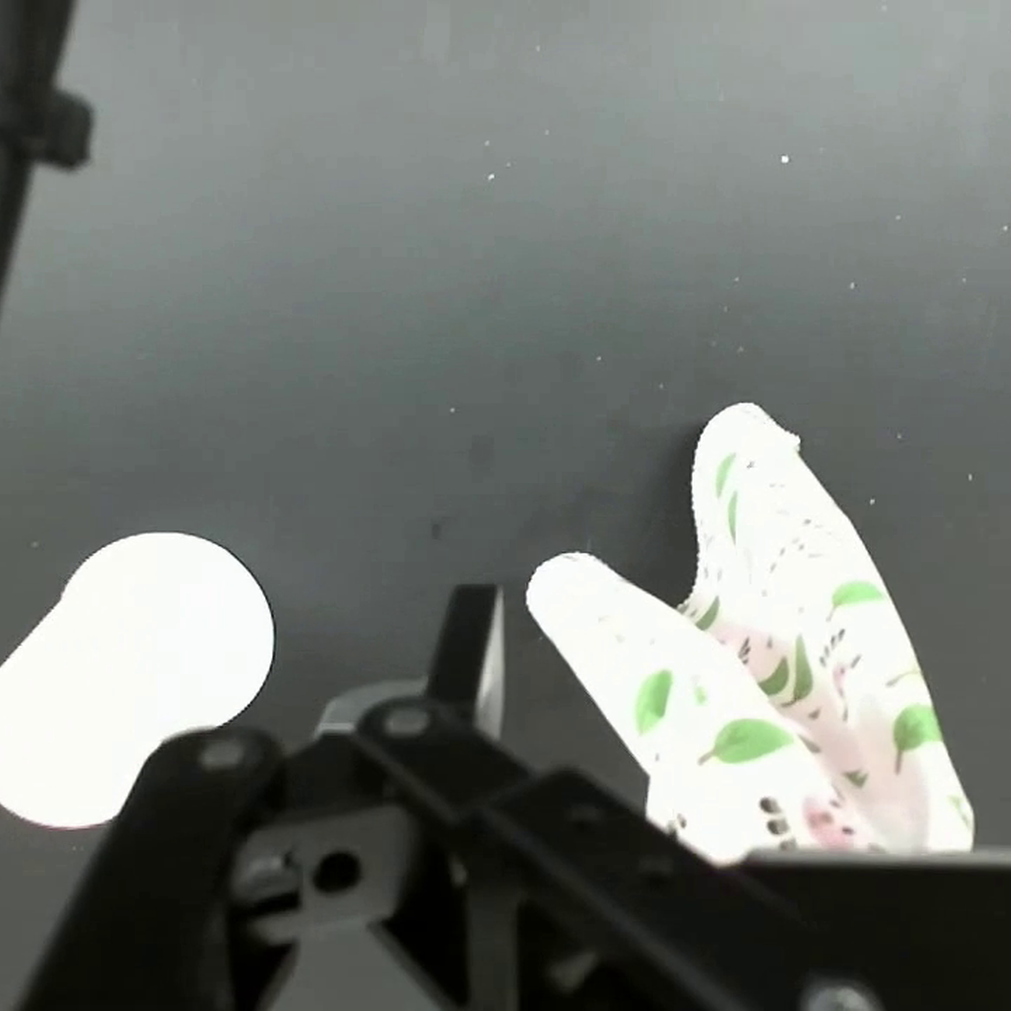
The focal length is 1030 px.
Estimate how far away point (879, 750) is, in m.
0.232
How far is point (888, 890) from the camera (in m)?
0.092
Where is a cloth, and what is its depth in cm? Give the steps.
Pixel: (812, 676)
Edge pixels: (632, 752), (892, 603)
Size in pixels = √((892 − 632)² + (752 − 603)²) = 300 px
Physical size ≈ 7.8 cm
Distance from the camera = focal length × physical size / size in pixels = 1030 × 7.8 / 300 = 26.8 cm
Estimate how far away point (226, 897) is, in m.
0.090
